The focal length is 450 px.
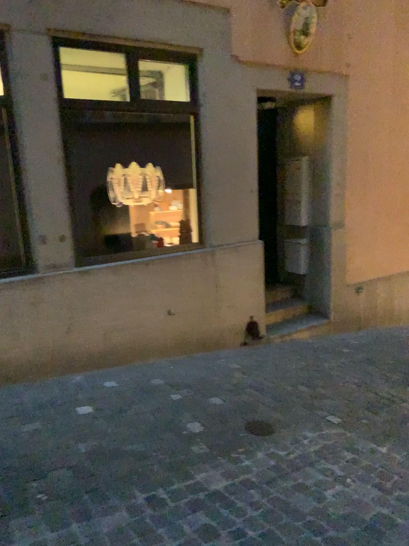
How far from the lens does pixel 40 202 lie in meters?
3.22

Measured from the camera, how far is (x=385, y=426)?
9.81 ft

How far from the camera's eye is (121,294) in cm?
366

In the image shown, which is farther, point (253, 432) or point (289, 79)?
point (289, 79)

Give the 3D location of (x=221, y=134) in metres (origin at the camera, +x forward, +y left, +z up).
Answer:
(3.99, -0.16, 1.17)

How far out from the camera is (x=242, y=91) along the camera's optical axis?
405cm

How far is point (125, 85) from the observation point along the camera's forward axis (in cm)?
350

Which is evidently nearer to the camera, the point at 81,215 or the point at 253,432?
the point at 253,432

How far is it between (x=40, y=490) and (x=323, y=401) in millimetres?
2044

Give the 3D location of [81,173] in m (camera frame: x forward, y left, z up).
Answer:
(3.38, 0.92, 0.71)

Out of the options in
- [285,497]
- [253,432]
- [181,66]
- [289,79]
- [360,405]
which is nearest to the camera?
[285,497]

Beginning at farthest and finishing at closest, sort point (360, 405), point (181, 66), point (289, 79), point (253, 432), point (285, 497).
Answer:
point (289, 79), point (181, 66), point (360, 405), point (253, 432), point (285, 497)

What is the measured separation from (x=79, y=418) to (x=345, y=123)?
12.8 ft

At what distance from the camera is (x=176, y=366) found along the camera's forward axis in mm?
3830

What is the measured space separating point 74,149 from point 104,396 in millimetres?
1796

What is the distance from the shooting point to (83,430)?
105 inches

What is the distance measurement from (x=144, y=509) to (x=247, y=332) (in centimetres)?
254

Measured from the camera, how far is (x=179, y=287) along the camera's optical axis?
396cm

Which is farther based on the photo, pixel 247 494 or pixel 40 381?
pixel 40 381

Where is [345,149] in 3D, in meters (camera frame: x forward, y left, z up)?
(4.89, -1.54, 1.28)

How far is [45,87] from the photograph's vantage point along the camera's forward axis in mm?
3105

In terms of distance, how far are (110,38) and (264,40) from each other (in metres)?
1.50

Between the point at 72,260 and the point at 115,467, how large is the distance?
1.62 m
